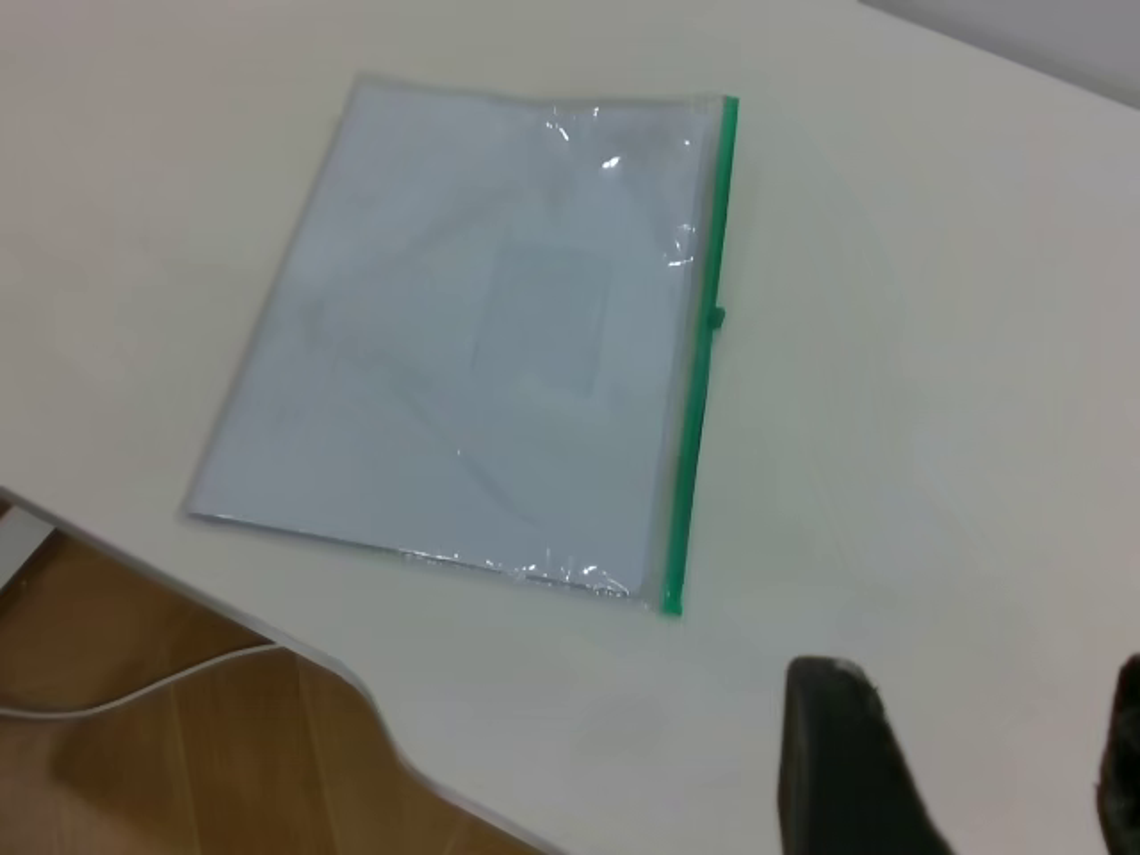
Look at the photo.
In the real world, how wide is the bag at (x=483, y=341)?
About 232 millimeters
